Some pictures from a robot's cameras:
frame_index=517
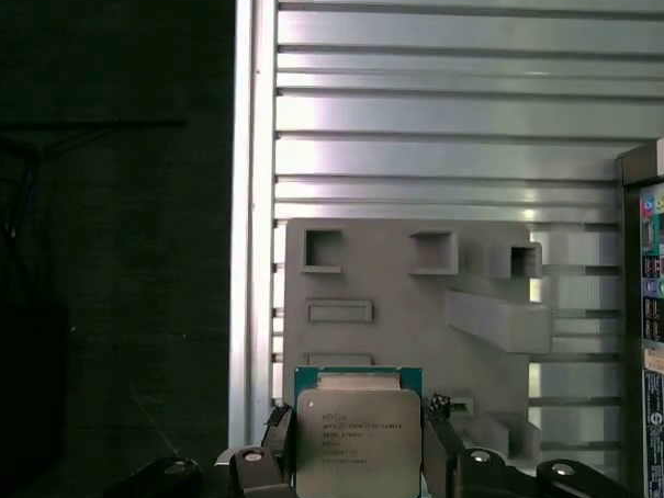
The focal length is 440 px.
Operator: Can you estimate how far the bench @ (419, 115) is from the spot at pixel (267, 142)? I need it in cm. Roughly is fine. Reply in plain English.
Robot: The straight-line distance between the spot at pixel (267, 142) and the bench @ (419, 115) is 14 cm.
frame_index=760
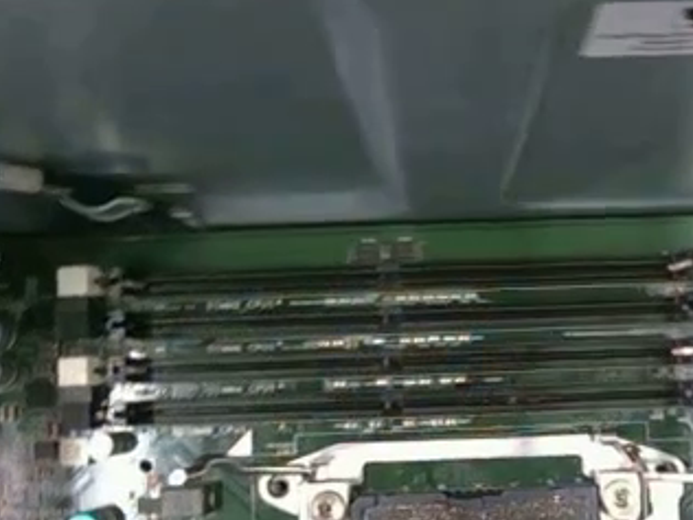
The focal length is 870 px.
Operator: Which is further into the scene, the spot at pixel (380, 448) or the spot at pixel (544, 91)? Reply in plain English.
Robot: For the spot at pixel (380, 448) versus the spot at pixel (544, 91), the deeper object is the spot at pixel (380, 448).
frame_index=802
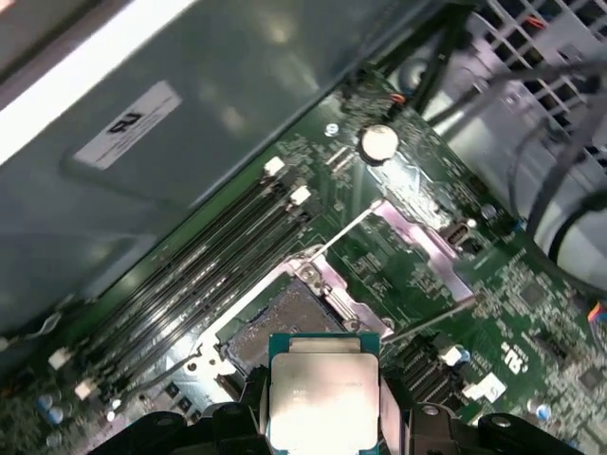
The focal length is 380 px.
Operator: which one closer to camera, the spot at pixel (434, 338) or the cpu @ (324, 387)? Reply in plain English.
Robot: Comparing the spot at pixel (434, 338) with the cpu @ (324, 387), the nearer to the camera is the cpu @ (324, 387).
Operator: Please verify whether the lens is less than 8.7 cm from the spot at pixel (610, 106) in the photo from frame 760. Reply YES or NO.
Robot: NO
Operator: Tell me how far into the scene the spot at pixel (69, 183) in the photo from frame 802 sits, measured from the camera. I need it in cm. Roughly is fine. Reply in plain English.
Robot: The spot at pixel (69, 183) in the photo from frame 802 has a depth from the camera of 10 cm.
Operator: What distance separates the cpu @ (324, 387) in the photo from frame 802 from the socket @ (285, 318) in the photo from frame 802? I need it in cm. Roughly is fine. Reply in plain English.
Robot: The distance separating the cpu @ (324, 387) in the photo from frame 802 and the socket @ (285, 318) in the photo from frame 802 is roughly 6 cm.
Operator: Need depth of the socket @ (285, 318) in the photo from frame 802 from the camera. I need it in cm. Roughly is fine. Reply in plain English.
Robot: The socket @ (285, 318) in the photo from frame 802 has a depth from the camera of 21 cm.
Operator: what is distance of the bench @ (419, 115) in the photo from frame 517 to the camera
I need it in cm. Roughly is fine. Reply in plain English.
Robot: The camera depth at the bench @ (419, 115) in the photo from frame 517 is 40 cm.
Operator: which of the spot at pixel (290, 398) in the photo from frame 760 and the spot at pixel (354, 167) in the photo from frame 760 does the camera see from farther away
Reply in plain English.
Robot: Depth comparison of the spot at pixel (290, 398) in the photo from frame 760 and the spot at pixel (354, 167) in the photo from frame 760: the farther is the spot at pixel (290, 398) in the photo from frame 760.
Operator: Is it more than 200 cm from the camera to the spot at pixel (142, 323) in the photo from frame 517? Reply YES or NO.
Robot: NO
